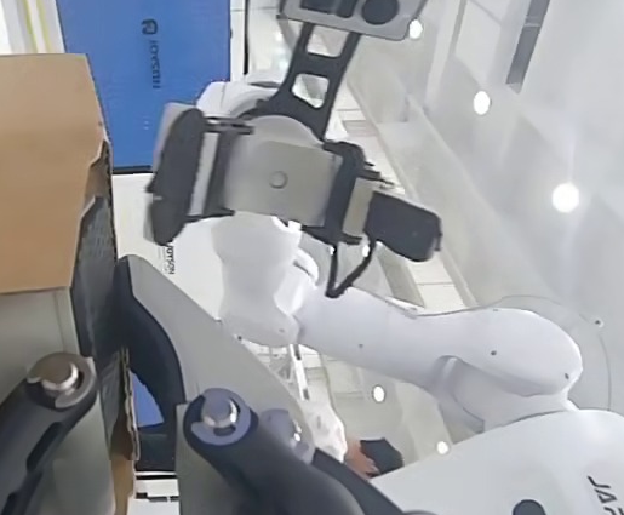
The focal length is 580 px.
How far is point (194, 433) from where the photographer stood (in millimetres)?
82

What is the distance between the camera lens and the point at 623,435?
1.833ft

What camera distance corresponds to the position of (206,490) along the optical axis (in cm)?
8.5

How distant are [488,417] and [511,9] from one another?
5.952 metres

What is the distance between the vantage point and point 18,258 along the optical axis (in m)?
0.078

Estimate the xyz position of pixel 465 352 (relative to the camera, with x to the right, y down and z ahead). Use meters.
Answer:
(0.163, 0.103, 0.691)

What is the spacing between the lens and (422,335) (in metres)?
0.708

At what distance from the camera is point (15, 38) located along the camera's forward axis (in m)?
2.672

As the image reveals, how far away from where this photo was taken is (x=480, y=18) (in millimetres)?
6285

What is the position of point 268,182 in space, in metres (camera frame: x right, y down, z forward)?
(-0.021, -0.037, 0.293)

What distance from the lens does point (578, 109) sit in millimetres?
5513

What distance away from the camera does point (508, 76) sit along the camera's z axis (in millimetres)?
6164

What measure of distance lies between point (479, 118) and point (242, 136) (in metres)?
6.592

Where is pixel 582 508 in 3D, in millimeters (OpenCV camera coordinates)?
(195, 184, 477)

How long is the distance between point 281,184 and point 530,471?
0.360 meters

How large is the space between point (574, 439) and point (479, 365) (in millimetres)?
153
